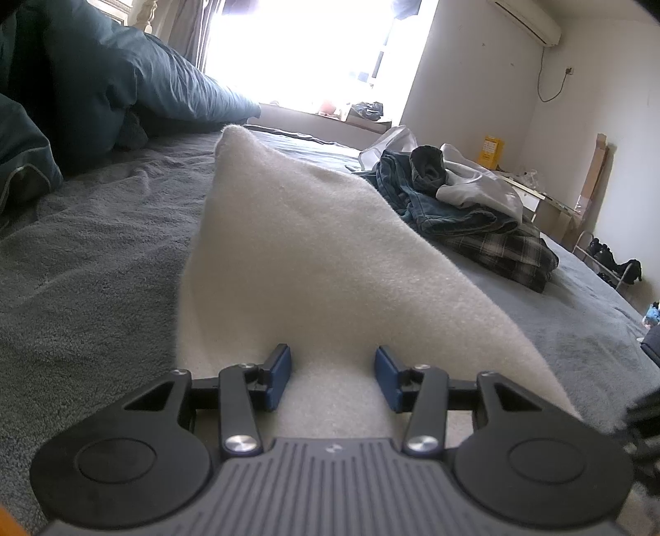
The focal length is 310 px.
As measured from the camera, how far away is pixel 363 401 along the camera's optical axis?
5.16 inches

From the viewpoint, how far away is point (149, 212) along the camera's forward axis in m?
0.273

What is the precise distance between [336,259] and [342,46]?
2.846 meters

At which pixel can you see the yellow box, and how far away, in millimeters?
[493,151], 1984 millimeters

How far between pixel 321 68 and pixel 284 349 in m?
2.793

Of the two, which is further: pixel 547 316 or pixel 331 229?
pixel 547 316

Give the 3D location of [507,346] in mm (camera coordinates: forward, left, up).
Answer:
(166, -108, -39)

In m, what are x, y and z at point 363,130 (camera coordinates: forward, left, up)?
(2.010, -0.220, 1.091)

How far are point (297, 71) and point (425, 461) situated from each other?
278.0 cm

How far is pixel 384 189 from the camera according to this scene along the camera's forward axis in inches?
20.11

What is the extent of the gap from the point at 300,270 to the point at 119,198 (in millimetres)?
262

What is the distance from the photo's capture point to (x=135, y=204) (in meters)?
0.279

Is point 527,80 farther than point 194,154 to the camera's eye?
Yes

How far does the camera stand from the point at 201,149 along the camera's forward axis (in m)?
0.566

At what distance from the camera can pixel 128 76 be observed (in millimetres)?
286

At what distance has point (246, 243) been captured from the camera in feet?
0.568

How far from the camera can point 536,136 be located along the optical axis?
2.010 meters

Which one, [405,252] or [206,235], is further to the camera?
[405,252]
